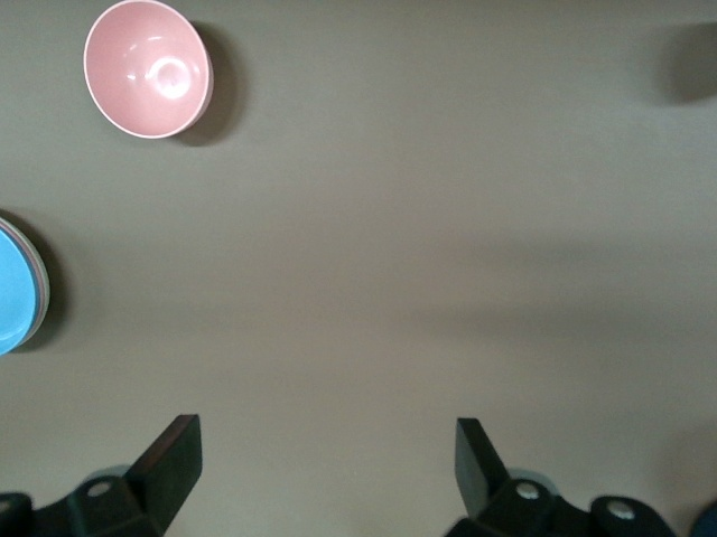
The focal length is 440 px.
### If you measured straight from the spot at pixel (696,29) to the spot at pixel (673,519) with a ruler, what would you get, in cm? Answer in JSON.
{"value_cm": 61.2}

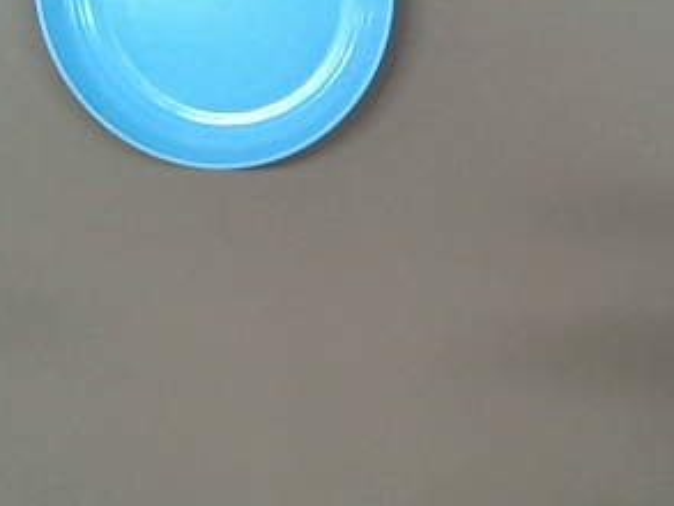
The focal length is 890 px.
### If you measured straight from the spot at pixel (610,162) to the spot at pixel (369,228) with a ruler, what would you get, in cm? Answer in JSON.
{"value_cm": 15.0}

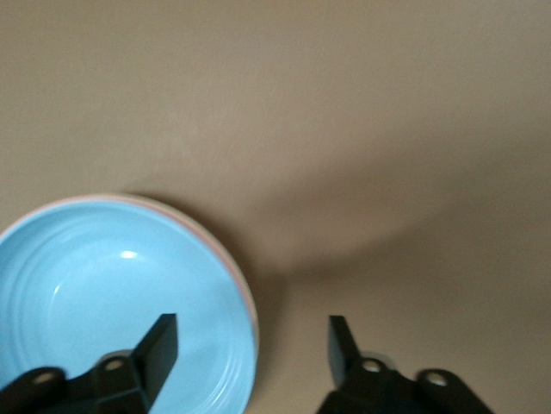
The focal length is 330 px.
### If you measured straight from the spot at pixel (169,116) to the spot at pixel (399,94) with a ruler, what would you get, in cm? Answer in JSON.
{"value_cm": 16.2}

